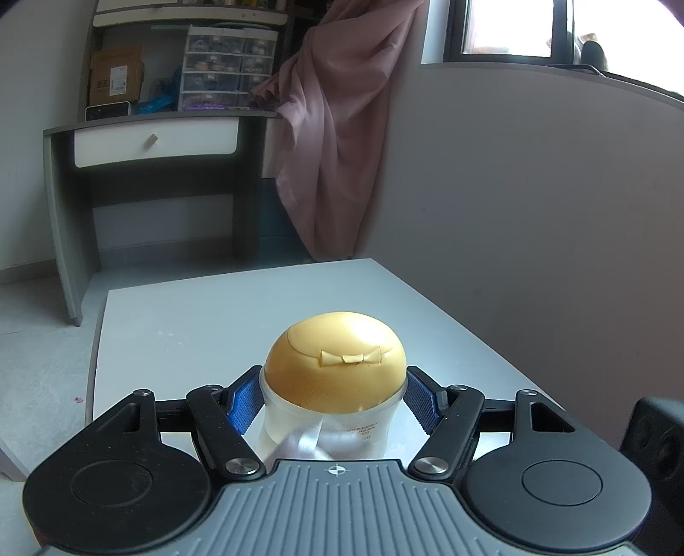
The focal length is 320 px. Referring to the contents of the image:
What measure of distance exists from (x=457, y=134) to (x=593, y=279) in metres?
0.677

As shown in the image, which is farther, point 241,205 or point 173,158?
point 241,205

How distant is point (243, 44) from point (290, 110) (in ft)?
2.175

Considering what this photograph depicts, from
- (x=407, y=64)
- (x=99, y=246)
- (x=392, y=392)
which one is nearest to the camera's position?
(x=392, y=392)

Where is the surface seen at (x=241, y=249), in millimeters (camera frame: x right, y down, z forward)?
(-600, -308, 1802)

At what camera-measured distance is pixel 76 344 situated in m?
1.038

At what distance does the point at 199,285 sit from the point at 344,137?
1.127 metres

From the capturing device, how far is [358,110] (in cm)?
125.6

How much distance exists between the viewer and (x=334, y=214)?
145.6 centimetres

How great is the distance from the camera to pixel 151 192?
1.672 metres

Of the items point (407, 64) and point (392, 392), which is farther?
point (407, 64)

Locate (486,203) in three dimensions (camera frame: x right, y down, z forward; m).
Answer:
(0.467, -0.313, 0.907)

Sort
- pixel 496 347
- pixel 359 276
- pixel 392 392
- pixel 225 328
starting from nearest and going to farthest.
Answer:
pixel 392 392 < pixel 225 328 < pixel 359 276 < pixel 496 347

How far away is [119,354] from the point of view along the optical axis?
13.09 inches

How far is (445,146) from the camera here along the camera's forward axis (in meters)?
1.014

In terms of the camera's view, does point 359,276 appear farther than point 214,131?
No

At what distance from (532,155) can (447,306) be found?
2.019 feet

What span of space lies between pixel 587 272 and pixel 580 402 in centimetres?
36.1

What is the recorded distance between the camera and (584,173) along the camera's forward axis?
23.25 inches

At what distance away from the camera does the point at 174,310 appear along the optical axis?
16.93 inches

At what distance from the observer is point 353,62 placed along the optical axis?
114.0 cm

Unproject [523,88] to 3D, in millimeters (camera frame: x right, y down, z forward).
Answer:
(554, -647, 678)

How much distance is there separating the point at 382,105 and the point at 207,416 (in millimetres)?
1497
